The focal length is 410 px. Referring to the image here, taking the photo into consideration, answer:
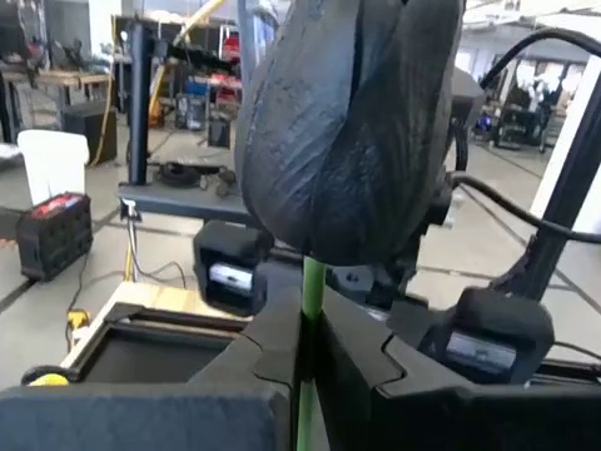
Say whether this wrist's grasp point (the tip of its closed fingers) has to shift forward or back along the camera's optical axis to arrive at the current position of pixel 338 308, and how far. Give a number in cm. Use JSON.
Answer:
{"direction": "back", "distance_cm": 2.2}

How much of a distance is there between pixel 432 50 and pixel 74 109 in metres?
4.48

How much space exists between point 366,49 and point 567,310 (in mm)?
3230

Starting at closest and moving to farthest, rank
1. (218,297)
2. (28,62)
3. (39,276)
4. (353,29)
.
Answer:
(353,29) → (218,297) → (39,276) → (28,62)

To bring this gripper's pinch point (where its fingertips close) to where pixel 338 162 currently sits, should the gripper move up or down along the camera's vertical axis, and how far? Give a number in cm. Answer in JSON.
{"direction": "up", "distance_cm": 3.1}

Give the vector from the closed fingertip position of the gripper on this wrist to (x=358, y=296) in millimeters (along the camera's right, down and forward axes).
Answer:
(30, 19, 115)

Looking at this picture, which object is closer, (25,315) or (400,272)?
(400,272)

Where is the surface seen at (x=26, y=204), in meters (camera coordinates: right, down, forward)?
(-2.119, -0.161, 2.966)

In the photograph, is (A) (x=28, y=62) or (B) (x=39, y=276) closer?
(B) (x=39, y=276)

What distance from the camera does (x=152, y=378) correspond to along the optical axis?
2.117 ft

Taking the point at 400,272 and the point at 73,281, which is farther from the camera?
the point at 73,281

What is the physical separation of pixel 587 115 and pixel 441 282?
240.2cm

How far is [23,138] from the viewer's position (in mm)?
2618

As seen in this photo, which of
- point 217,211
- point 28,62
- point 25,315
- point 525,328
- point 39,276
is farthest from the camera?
point 28,62

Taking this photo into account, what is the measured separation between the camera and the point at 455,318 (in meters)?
0.20

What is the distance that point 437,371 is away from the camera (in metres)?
0.06

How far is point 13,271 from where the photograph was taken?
2240 millimetres

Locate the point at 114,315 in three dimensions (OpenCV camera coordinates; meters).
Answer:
(-0.358, 0.172, 0.751)

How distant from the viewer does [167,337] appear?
0.73 meters

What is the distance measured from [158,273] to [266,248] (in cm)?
237.0

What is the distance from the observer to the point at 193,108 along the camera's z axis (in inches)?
217.14

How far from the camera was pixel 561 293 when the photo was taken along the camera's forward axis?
2.94 m

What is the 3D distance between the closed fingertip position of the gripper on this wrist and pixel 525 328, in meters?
0.13

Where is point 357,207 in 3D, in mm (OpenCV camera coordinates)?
(10, -3, 75)

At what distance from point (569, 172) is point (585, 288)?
116.50 inches

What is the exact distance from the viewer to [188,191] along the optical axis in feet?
3.52

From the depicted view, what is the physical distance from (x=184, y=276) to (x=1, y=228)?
1.40 m
